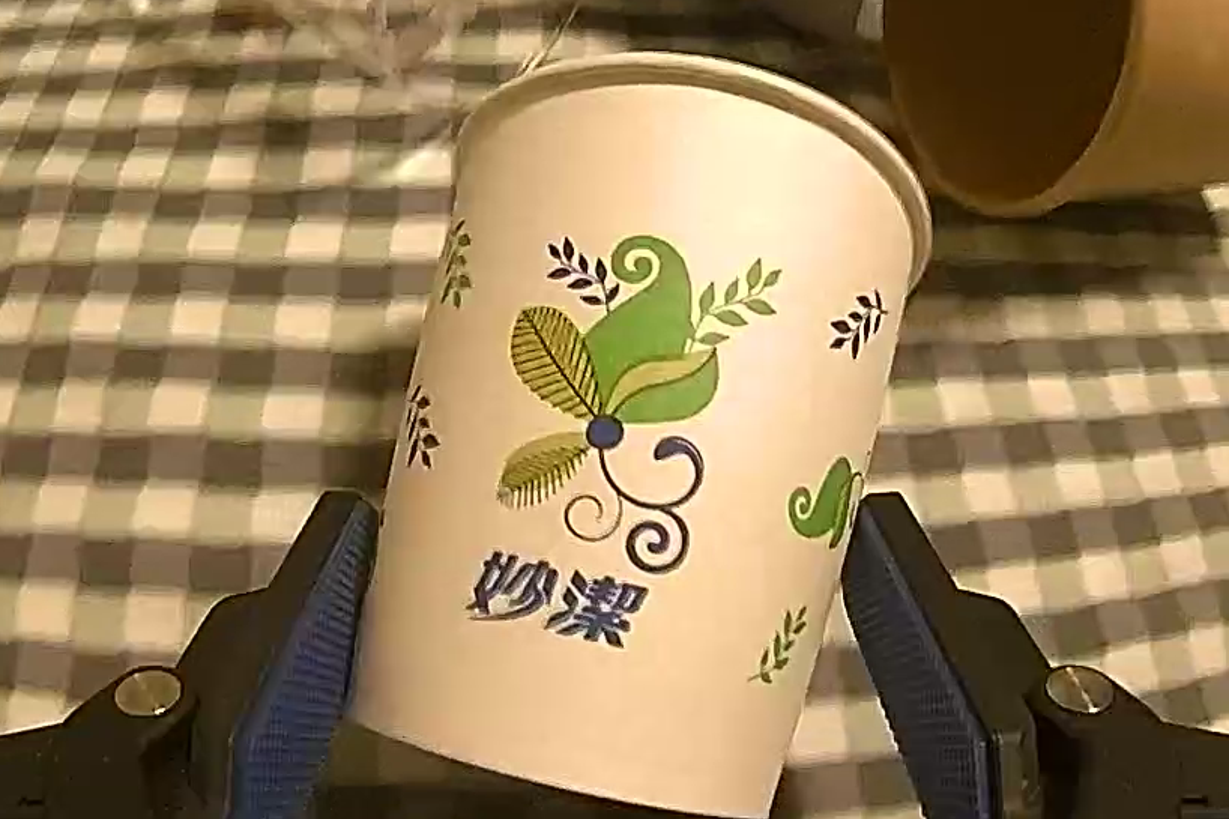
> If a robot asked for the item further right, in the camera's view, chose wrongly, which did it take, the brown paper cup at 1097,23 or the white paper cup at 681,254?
the white paper cup
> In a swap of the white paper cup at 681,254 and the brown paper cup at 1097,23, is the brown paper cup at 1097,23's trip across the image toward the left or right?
left
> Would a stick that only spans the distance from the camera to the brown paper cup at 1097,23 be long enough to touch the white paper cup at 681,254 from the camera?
yes
